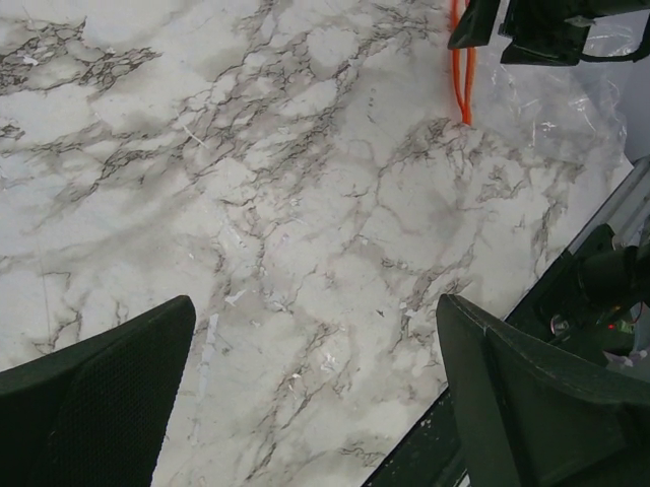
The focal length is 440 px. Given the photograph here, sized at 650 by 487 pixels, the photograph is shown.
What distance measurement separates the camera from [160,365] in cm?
12.0

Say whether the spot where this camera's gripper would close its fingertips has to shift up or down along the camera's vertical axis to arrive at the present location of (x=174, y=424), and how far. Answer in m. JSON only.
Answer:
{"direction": "down", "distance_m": 0.100}

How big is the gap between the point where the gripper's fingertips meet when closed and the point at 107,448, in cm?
7.4

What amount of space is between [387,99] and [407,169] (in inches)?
3.14

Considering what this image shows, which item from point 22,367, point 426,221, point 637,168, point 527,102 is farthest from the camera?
point 637,168

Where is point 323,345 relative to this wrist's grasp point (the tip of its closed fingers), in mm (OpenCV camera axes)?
(2, 62, 205)

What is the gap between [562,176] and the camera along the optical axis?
561mm

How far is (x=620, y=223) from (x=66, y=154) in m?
0.65

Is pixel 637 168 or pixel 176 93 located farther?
pixel 637 168

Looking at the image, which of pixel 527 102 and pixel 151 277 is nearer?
pixel 151 277

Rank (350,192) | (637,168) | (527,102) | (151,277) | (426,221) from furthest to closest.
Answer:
(637,168) > (527,102) > (426,221) > (350,192) > (151,277)

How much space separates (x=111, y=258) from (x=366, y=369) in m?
0.21

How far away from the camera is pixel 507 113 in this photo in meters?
0.55

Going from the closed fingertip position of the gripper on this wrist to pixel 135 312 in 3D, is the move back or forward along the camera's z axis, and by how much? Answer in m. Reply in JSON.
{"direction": "forward", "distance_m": 0.152}

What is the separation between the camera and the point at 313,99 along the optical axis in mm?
419

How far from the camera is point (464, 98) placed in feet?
1.68

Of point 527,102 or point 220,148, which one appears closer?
point 220,148

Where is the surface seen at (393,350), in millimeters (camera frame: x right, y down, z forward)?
(60, 93, 381)

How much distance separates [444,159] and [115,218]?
328mm

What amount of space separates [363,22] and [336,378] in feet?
1.22

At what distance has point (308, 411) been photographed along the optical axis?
334 mm

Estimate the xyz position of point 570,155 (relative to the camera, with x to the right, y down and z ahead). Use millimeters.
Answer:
(331, -118, 583)

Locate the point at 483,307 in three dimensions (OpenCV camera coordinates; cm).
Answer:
(16.1, 6.5, 44.0)

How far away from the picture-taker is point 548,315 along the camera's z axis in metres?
0.47

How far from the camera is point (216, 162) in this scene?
35.8 centimetres

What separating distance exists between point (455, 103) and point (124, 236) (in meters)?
0.39

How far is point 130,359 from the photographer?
10.3cm
